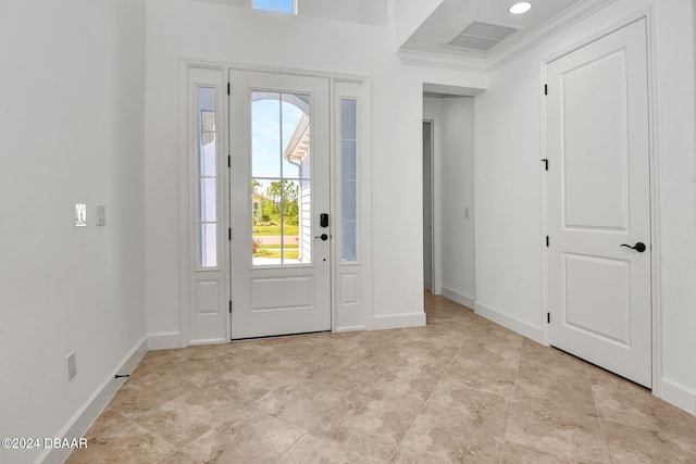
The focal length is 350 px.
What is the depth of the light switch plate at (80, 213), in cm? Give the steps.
Edge pixels: (80, 203), (80, 227)
Actual size ≈ 12.4 cm
Size in pixels = 227 − 203 = 24 px
Depth = focal length × actual size ÷ size in pixels = 350 × 12.4 ÷ 24 = 180.8 cm
